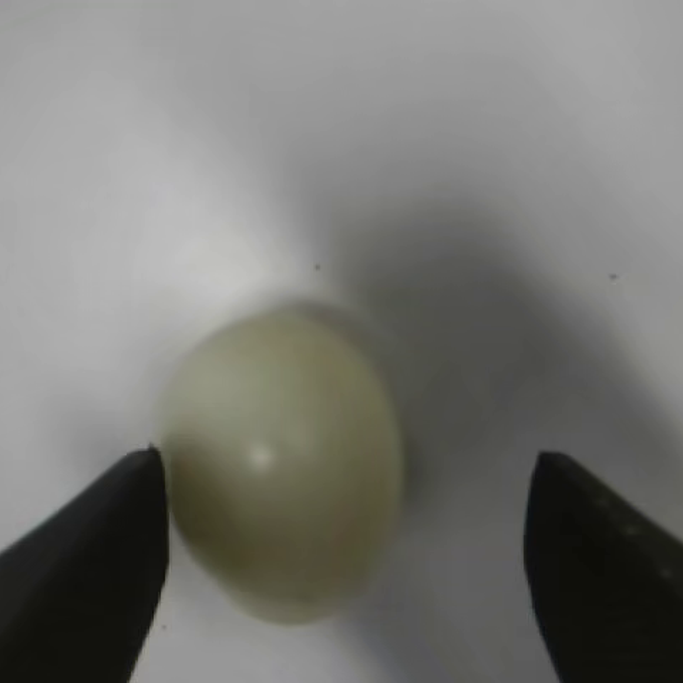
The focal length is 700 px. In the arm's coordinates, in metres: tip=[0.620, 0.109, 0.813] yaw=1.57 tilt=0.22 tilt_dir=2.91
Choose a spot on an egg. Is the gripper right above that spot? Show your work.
Egg: at (282, 464)
Going straight down, the gripper lands at: (342, 486)
Error right in the picture ≈ -0.011 m
Error up in the picture ≈ 0.004 m
Picture right, in the arm's axes = (cos(yaw), sin(yaw)) = (cos(1.57), sin(1.57)) = (0.001, 1.000)
Picture up, in the arm's axes = (-sin(yaw), cos(yaw)) = (-1.000, 0.001)
Move = error right * picture right + error up * picture up = -0.011 * (0.001, 1.000) + 0.004 * (-1.000, 0.001) = (-0.004, -0.011) m
Goal = tip + move = (0.620, 0.109) + (-0.004, -0.011) = (0.616, 0.098) m
Length of the move = sqrt((-0.004)^2 + (-0.011)^2) = 0.012 m
Lined up (within 0.02 m)? 0.012 < 0.02, so yes
